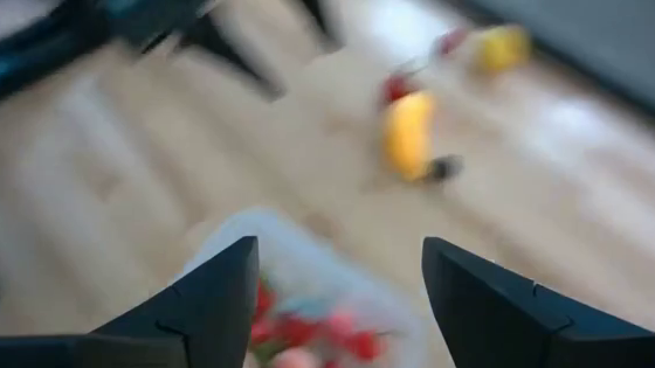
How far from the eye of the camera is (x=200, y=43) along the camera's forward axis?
235 mm

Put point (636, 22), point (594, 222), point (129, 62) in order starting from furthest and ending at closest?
point (636, 22)
point (129, 62)
point (594, 222)

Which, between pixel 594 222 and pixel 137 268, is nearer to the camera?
pixel 137 268

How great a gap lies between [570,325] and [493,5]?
527 mm

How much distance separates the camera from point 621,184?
15.29 inches

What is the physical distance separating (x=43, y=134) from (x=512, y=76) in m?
0.54

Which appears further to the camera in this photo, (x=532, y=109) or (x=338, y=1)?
(x=338, y=1)

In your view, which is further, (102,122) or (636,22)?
(636,22)

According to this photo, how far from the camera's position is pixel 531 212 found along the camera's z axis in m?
0.37

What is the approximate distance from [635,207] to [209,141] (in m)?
0.43

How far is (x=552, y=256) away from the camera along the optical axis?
35.1 cm

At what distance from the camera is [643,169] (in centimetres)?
39.7

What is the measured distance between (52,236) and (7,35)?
0.29 meters

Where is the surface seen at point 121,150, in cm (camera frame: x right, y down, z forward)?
(-22.0, -3.6, 39.8)

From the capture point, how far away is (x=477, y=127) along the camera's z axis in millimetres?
418

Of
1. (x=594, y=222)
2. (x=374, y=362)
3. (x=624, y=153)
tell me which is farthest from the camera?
(x=624, y=153)

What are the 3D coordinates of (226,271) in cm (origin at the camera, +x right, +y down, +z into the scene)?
(-2.2, 1.9, 8.0)

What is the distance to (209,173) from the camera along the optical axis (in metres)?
0.39

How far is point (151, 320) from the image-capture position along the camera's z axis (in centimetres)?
6.0

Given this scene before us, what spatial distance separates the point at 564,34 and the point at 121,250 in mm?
562

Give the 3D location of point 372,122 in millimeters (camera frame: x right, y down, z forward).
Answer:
(49, -68, 420)

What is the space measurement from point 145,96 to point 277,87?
153 mm

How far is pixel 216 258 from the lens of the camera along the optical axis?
3.47 inches
